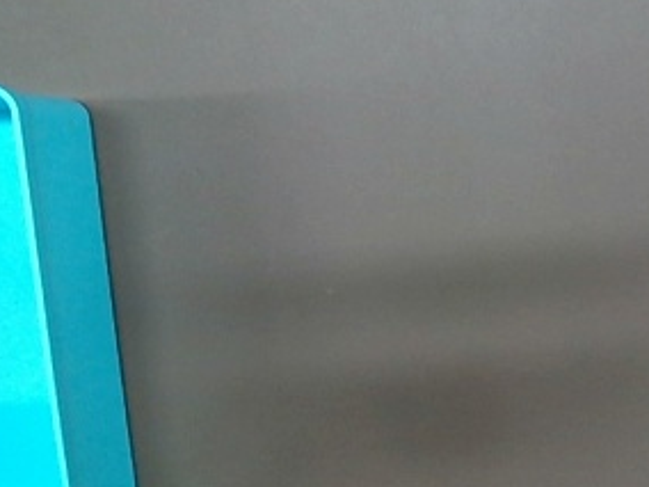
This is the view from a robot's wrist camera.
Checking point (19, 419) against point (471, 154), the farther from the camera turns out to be point (19, 419).
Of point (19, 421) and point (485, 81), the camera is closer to point (485, 81).
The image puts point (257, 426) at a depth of 59.1 cm.
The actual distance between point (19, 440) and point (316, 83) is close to 30.8 cm.
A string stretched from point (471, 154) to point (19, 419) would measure 34.4 cm.
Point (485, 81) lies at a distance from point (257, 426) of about 26.5 cm.
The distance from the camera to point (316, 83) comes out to 54.2 cm.
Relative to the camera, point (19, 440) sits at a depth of 62.2 cm.
